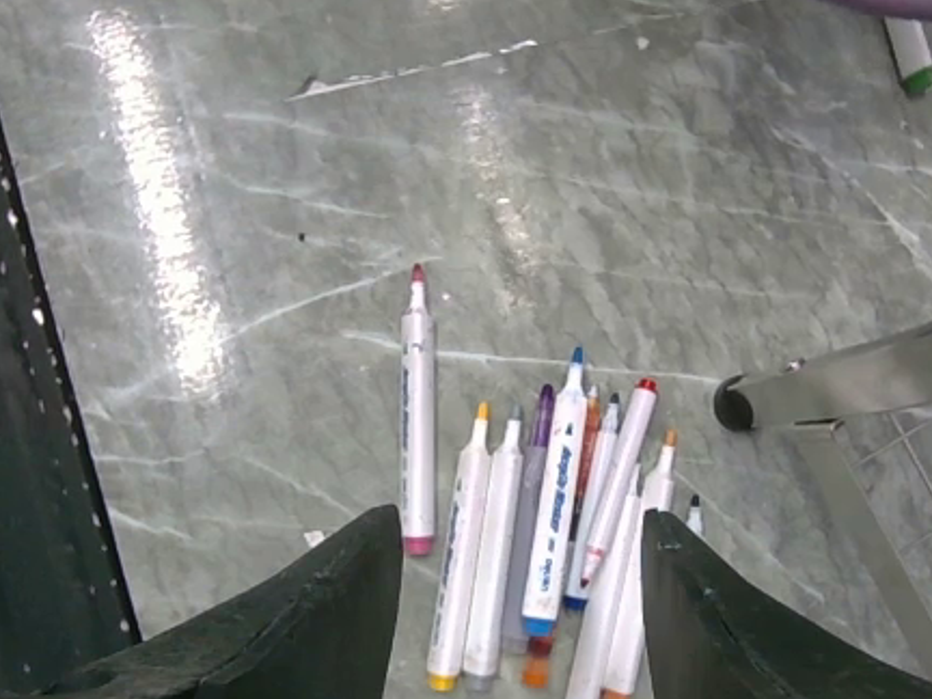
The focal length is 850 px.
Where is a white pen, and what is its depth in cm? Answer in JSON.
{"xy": [471, 482], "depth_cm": 33.0}
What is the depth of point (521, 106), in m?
0.348
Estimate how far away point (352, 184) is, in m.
0.338
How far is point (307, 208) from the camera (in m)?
0.335
